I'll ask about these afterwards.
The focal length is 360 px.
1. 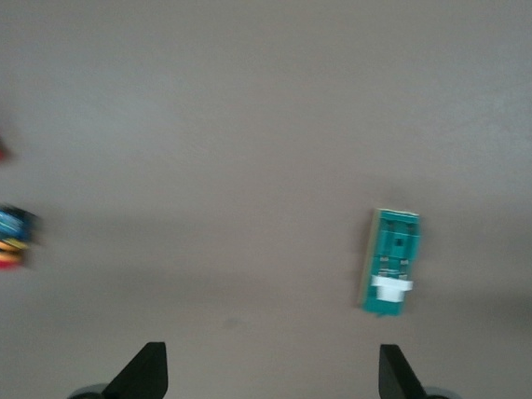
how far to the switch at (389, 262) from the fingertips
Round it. 26cm
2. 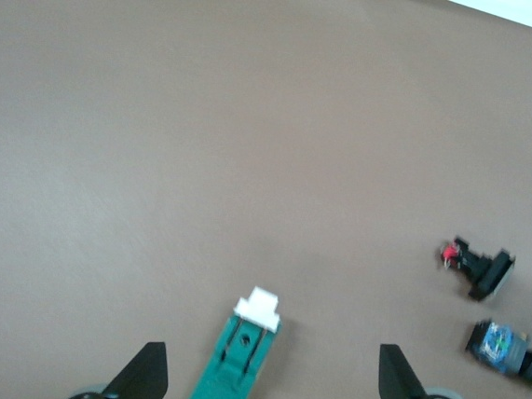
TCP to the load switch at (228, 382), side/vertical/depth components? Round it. 5cm left, 8cm down and 13cm forward
